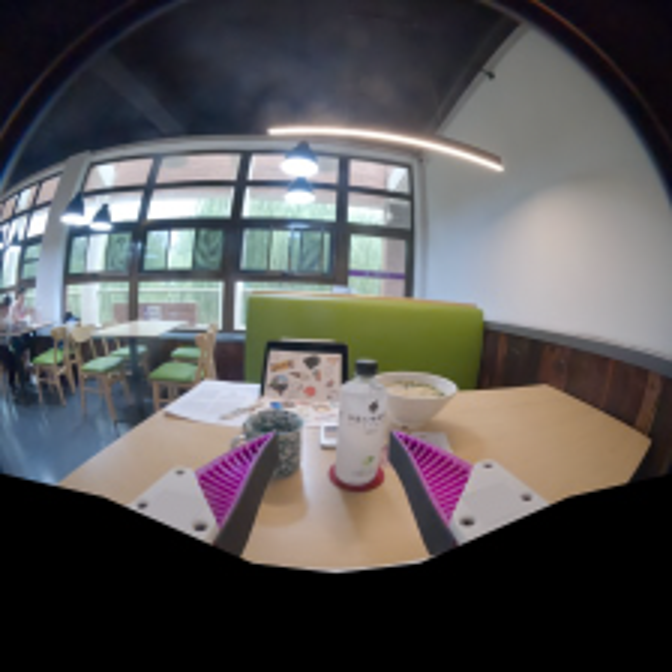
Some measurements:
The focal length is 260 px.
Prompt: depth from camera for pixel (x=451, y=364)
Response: approximately 140 cm

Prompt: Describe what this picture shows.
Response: A gripper with purple-ribbed fingers reaches over a wooden table with a bottle, a mug, a bowl and papers, in a room with green seating and large windows.

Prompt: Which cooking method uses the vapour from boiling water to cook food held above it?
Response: Steaming

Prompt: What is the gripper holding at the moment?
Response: Nothing, as far as can be seen

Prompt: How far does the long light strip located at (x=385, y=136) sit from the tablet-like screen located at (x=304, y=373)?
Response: approximately 112 cm

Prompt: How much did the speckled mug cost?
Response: Can't tell from the photo

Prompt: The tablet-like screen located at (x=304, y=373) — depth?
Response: approximately 76 cm

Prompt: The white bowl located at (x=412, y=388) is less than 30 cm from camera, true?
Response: no

